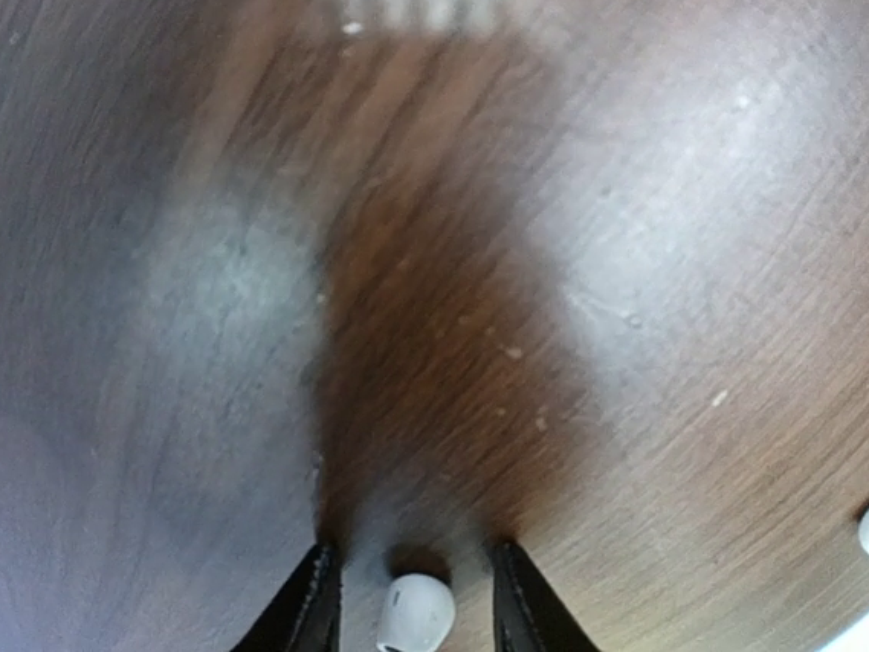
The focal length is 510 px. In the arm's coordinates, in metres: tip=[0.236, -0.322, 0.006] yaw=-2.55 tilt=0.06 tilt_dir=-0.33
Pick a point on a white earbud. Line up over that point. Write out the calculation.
White earbud: pixel (420, 610)
Going straight down, the gripper lands at: (417, 567)
Offset right in the image ≈ 0.001 m
Offset up in the image ≈ -0.003 m
Image right, in the arm's axes = (cos(yaw), sin(yaw)) = (cos(-2.55), sin(-2.55)) = (-0.830, -0.558)
Image up, in the arm's axes = (-sin(yaw), cos(yaw)) = (0.558, -0.830)
Move = offset right × image right + offset up × image up = 0.001 × (-0.830, -0.558) + (-0.003) × (0.558, -0.830) = (-0.003, 0.002) m
Goal = tip + move = (0.236, -0.322) + (-0.003, 0.002) = (0.233, -0.320) m
Distance to move = √((-0.003)² + 0.002²) = 0.004 m
Already lined up (within 0.02 m)? 0.004 < 0.02, so yes
